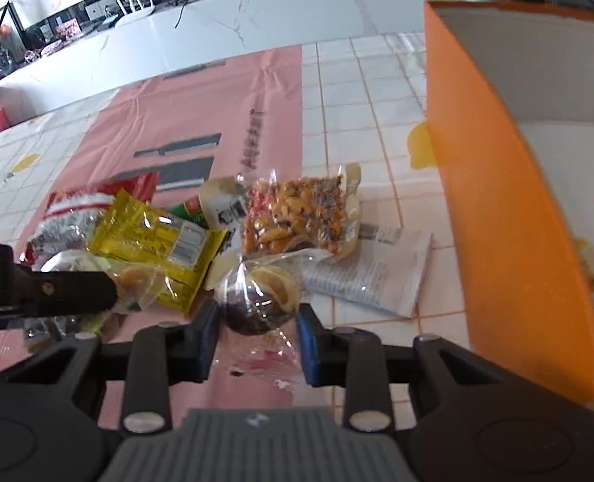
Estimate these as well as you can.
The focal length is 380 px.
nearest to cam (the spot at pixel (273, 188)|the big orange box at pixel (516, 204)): the big orange box at pixel (516, 204)
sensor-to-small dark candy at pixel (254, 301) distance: 13.3 cm
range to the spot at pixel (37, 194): 38.0 cm
